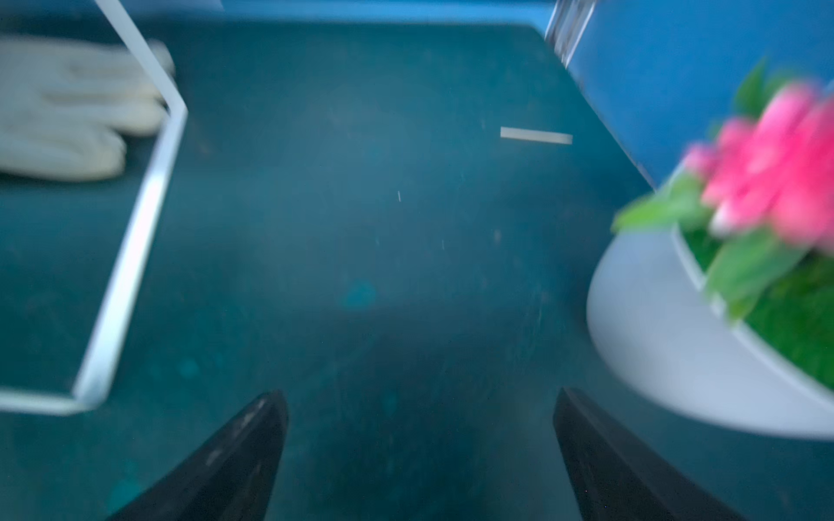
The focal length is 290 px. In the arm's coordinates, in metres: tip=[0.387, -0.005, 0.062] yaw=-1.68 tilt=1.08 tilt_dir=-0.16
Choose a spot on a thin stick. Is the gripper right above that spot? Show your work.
Thin stick: at (535, 135)
Going straight down, the gripper lands at: (408, 431)
Offset right in the picture ≈ 0.107 m
Offset up in the picture ≈ 0.213 m
Picture right, in the arm's axes = (cos(yaw), sin(yaw)) = (cos(-1.68), sin(-1.68)) = (-0.109, -0.994)
Picture up, in the arm's axes = (-sin(yaw), cos(yaw)) = (0.994, -0.109)
Move = offset right × picture right + offset up × picture up = 0.107 × (-0.109, -0.994) + 0.213 × (0.994, -0.109) = (0.200, -0.130) m
Target = tip + move = (0.387, -0.005) + (0.200, -0.130) = (0.587, -0.135) m
Distance to move = √(0.200² + (-0.130)²) = 0.239 m
Lined up (within 0.02 m)? 0.239 ≥ 0.02, so no
